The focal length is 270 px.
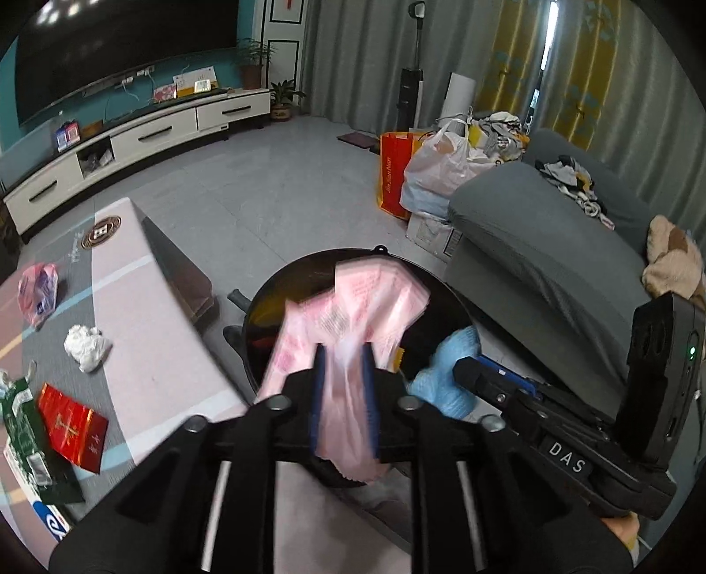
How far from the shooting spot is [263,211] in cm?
110.7

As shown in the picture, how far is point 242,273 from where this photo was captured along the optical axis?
34.17 inches

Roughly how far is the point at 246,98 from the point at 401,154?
138.1 cm

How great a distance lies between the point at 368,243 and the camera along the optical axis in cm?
101.6

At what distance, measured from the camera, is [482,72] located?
110.7 cm

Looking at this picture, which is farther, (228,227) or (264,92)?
(264,92)

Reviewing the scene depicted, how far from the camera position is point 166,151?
136.8cm

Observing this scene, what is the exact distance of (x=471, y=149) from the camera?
78.2 centimetres

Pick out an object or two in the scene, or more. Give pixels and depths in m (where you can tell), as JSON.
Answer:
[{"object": "green pack", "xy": [22, 424]}, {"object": "low table", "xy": [145, 335], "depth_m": 0.206}, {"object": "small pink bag", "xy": [37, 291]}, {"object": "black trash bin", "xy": [445, 287]}, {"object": "grey sofa", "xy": [551, 247], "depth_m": 0.427}, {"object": "white tissue ball", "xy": [86, 346]}]

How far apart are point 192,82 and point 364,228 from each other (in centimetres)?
170.1

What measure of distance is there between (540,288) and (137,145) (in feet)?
6.63

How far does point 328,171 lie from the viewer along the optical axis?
1.41 m

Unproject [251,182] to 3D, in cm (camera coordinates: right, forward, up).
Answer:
(-46.4, 126.3, 51.3)

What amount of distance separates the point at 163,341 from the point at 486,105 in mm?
1879

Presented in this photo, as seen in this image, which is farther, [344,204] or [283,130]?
[283,130]

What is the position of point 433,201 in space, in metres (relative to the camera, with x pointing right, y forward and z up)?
(0.308, 0.852, 0.278)

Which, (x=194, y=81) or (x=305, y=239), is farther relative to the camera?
(x=194, y=81)

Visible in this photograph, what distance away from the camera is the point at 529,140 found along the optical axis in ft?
2.73
